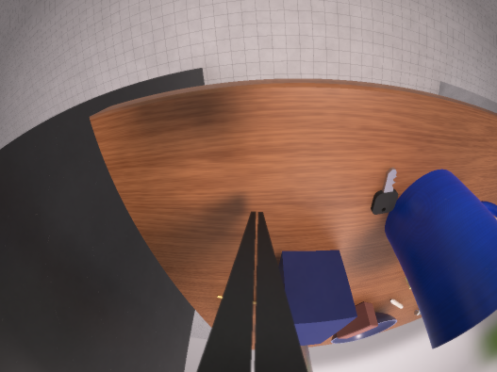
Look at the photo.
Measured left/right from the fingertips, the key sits 9 centimeters right.
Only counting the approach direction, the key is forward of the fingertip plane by 2 centimeters.
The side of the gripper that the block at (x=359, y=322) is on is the right.
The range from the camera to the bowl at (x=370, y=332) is 30 centimeters.
